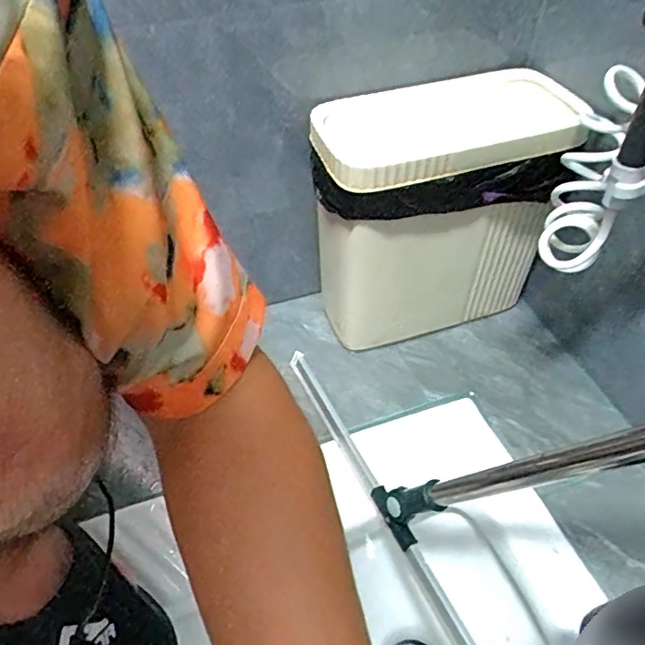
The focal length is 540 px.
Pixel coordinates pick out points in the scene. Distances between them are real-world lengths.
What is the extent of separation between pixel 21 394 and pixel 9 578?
399 millimetres

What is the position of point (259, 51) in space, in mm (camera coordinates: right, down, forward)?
(-67, -286, 567)

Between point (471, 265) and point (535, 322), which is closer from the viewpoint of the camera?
point (471, 265)

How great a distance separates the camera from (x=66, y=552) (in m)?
0.513

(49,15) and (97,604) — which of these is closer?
(49,15)

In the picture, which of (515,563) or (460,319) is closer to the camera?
(515,563)

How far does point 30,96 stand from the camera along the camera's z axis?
165 millimetres

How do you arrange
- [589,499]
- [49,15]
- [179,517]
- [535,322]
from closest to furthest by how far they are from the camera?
1. [49,15]
2. [179,517]
3. [589,499]
4. [535,322]

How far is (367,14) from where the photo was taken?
59.0 cm

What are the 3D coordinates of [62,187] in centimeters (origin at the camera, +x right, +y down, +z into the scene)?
(-8.5, -4.4, 17.6)

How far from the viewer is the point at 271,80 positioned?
23.94 inches

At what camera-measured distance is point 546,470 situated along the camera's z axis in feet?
1.274

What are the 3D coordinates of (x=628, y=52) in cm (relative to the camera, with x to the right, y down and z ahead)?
(34.5, -30.4, 60.6)

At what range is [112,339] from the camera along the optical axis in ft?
0.773

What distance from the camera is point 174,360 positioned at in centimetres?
25.6

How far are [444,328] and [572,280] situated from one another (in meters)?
0.182

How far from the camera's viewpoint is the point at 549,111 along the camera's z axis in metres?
0.670

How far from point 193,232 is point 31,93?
3.95 inches

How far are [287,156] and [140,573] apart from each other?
49.7cm

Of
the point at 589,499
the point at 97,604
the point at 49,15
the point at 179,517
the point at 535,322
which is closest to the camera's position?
the point at 49,15

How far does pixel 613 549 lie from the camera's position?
57.3cm

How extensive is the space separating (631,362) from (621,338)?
3.1 cm

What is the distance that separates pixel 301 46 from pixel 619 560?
2.129ft
